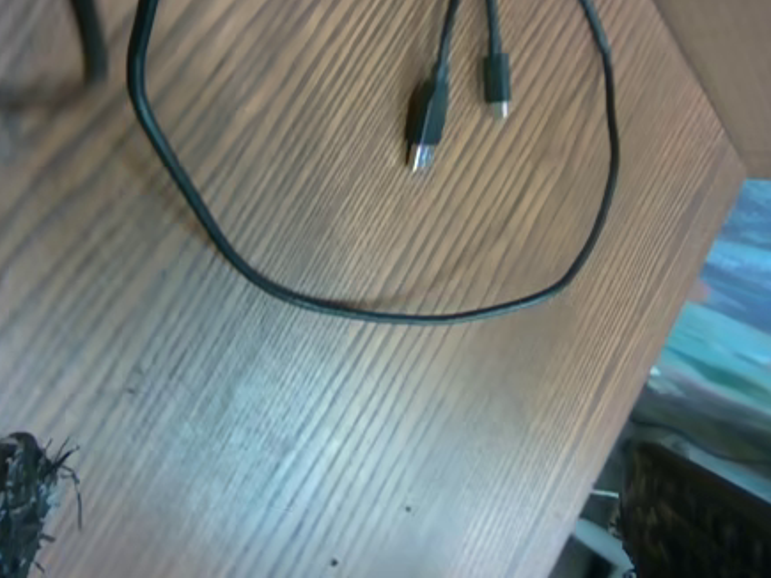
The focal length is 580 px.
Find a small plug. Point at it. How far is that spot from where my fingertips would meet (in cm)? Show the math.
Where the fingertips would meet: at (342, 467), depth ≈ 9.5 cm
Small plug: at (497, 64), depth ≈ 27.3 cm
Ahead = object depth − fingertip depth = 27.3 − 9.5 = 17.8 cm
Right of the fingertips ≈ 7.3 cm
Down from the fingertips ≈ -12.6 cm
Distance = √(ahead² + right² + down²) = √(17.8² + 7.3² + (-12.6)²) = 23.0 cm
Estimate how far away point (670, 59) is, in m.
0.361
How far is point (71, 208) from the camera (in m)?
0.194
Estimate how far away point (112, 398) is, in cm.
21.5
